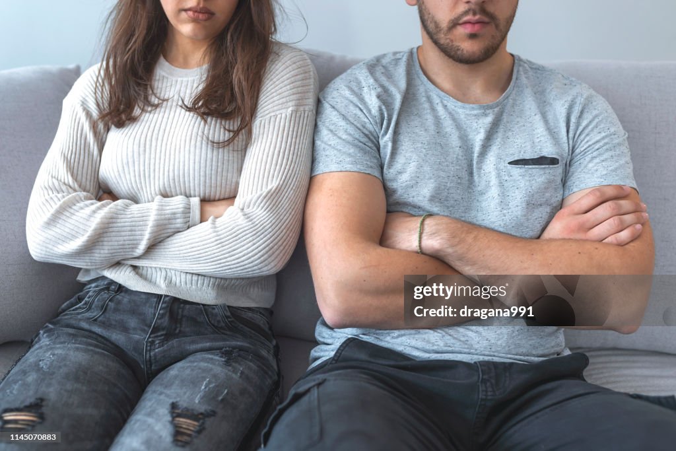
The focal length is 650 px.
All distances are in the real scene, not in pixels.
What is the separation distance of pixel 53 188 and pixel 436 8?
0.94m

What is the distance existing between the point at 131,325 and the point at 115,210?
0.25 meters

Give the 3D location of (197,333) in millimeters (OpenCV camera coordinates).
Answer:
(-296, 228, 1374)

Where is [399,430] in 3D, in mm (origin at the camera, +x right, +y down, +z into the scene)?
(100, 334, 1058)

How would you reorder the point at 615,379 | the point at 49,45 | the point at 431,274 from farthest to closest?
the point at 49,45 → the point at 615,379 → the point at 431,274

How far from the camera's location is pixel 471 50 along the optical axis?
1.46 m

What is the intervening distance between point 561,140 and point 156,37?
3.27 ft

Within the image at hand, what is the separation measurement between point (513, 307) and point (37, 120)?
126 cm

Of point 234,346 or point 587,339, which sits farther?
point 587,339

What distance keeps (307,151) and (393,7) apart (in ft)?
2.63

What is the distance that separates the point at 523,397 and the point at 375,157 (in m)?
0.58

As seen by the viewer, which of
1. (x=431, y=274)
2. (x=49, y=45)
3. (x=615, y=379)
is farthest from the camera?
(x=49, y=45)

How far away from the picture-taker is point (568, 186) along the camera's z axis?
1427 mm

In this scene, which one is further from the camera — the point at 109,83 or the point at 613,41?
the point at 613,41

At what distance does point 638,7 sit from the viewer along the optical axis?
2.02 meters

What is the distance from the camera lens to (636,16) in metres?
2.03

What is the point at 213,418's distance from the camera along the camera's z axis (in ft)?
3.90

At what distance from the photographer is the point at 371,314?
4.20ft

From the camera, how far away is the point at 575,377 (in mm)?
1303

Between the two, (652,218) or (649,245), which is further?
(652,218)

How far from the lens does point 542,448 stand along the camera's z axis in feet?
3.59

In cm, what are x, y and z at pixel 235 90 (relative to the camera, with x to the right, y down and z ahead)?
(-23, -31, 148)

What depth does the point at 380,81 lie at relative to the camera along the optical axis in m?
1.50
